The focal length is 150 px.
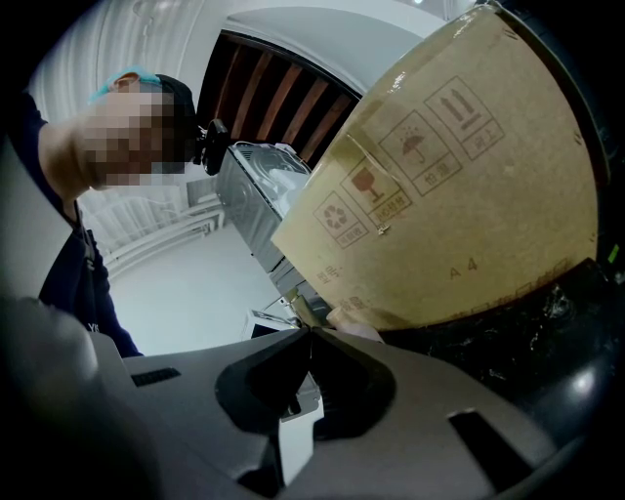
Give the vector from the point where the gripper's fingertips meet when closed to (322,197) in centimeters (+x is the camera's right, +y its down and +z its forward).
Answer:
(2.0, -12.3, 7.9)

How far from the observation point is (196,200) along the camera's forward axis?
171.2 centimetres

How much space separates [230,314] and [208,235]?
4.510 ft

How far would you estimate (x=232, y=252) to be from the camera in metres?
2.354

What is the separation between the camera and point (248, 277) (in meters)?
2.314

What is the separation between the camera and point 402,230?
152 mm

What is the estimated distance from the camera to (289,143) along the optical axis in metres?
1.415

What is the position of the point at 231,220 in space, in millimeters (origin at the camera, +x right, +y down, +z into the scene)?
(-622, -240, 1044)

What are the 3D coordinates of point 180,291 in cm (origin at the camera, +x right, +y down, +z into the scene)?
(-189.6, 57.5, 166.1)

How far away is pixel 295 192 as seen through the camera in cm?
76.2

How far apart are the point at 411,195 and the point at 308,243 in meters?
0.166

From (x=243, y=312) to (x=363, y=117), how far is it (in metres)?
2.446

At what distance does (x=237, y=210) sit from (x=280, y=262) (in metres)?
0.478

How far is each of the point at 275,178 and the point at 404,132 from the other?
2.639 ft

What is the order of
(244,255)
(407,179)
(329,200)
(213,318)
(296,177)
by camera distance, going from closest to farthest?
(407,179) → (329,200) → (296,177) → (213,318) → (244,255)

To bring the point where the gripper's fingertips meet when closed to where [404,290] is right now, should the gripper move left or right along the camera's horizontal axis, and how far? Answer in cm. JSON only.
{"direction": "right", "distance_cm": 13.7}

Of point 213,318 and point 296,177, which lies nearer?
point 296,177

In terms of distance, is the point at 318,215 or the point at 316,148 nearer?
the point at 318,215

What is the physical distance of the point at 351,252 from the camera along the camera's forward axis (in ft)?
0.676

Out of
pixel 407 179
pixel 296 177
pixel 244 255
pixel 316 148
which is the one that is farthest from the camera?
pixel 244 255

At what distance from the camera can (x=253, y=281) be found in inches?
91.62

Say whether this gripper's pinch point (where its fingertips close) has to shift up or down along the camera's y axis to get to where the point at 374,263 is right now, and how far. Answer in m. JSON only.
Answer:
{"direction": "up", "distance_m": 0.037}

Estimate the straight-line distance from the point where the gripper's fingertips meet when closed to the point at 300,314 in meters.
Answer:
0.224

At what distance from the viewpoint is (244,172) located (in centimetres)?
72.4

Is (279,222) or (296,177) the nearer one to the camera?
(279,222)

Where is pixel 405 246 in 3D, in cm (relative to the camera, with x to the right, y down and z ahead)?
(11.0, -0.6, 15.9)

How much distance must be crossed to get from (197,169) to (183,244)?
130.0cm
